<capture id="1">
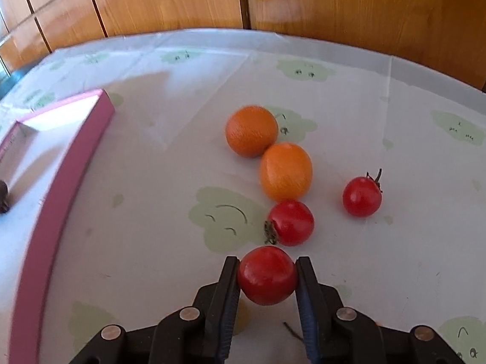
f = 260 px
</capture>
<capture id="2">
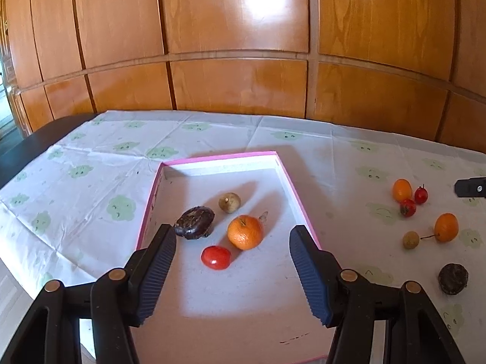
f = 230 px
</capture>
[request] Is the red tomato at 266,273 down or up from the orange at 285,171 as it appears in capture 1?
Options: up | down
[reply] down
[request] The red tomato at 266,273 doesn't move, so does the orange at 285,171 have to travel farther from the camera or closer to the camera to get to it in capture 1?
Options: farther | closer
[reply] closer
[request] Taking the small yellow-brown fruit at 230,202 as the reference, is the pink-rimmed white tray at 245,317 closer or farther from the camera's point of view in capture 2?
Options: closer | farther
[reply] closer
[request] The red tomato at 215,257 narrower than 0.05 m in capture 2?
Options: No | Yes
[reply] Yes
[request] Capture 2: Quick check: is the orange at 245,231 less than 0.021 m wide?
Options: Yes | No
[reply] No
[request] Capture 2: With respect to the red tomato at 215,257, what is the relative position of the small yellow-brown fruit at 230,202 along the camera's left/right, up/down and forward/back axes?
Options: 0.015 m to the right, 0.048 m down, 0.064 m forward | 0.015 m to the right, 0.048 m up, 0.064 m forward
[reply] 0.015 m to the right, 0.048 m up, 0.064 m forward
